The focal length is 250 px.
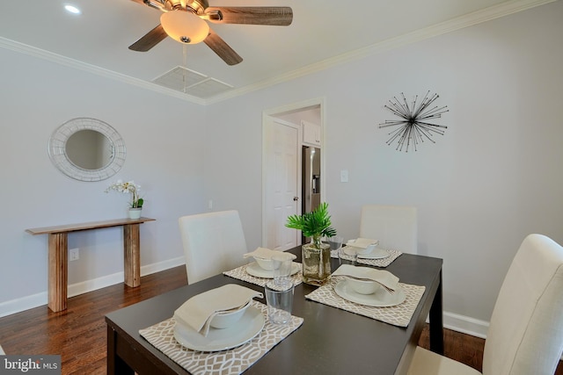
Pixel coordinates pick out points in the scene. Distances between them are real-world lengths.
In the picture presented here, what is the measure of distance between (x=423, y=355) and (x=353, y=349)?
2.08ft

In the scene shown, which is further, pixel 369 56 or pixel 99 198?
pixel 99 198

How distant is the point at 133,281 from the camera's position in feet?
9.40

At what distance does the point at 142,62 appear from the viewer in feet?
8.87

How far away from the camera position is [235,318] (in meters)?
0.76

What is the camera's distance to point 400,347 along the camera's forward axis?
702 millimetres

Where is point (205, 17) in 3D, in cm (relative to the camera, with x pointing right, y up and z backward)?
(-48, 107, -159)

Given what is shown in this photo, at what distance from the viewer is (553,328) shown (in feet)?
1.89

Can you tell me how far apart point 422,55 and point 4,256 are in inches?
163

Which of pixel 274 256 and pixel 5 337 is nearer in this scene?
pixel 274 256

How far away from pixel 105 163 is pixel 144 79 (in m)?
1.14

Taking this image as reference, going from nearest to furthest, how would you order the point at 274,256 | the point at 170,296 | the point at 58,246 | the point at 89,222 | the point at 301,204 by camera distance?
the point at 170,296, the point at 274,256, the point at 58,246, the point at 89,222, the point at 301,204

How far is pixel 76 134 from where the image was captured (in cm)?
272

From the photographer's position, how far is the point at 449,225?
2068 millimetres

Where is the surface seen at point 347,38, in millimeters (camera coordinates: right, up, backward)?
(583, 1331, -2264)

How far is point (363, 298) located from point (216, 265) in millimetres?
871

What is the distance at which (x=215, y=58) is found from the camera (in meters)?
2.62

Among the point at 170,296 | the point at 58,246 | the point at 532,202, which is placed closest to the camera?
the point at 170,296

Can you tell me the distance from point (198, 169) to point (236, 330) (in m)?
3.41

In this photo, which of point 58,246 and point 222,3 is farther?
point 58,246

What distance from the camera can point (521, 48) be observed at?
1828mm

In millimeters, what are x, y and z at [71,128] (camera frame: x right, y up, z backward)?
(-2211, 621, -2680)

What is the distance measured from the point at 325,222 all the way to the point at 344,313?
38 cm
